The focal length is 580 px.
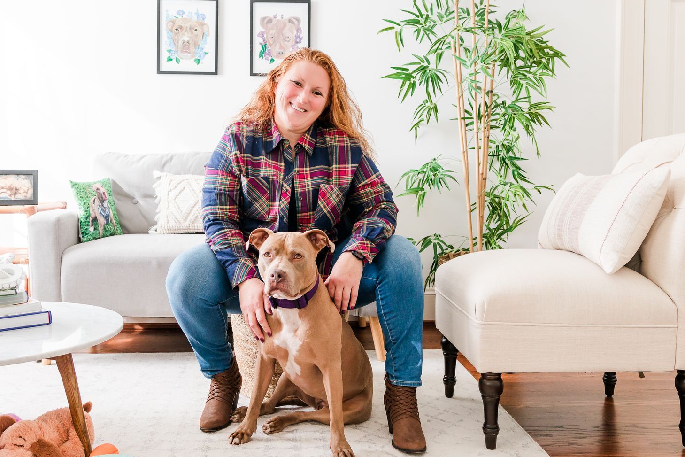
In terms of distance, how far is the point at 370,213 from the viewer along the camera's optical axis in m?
1.79

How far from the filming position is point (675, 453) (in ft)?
5.40

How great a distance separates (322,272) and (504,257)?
57 centimetres

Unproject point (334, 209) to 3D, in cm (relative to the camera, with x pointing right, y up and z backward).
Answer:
(-3, 6, -176)

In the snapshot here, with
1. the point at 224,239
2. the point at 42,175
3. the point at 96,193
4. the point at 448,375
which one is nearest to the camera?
the point at 224,239

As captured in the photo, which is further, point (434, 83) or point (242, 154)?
point (434, 83)

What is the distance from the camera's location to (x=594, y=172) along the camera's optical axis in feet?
10.9

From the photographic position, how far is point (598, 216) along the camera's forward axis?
1.72 metres

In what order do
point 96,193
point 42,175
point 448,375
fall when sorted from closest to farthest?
point 448,375, point 96,193, point 42,175

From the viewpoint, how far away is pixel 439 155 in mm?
3193

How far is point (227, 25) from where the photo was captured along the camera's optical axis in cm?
312

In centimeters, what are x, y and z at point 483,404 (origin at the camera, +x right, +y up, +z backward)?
(43, -54, -180)

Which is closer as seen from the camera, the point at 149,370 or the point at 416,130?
the point at 149,370

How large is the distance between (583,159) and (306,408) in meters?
2.27

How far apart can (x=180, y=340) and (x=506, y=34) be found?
213 cm

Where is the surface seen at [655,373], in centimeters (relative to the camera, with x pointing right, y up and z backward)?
(125, -58, -240)

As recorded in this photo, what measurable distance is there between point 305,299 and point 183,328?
461 millimetres

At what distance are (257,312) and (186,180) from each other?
1433 mm

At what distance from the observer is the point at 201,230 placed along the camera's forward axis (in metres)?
2.70

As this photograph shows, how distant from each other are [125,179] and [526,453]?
222 centimetres

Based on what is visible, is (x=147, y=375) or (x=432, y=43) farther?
(x=432, y=43)

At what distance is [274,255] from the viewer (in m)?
1.43

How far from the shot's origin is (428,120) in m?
3.13
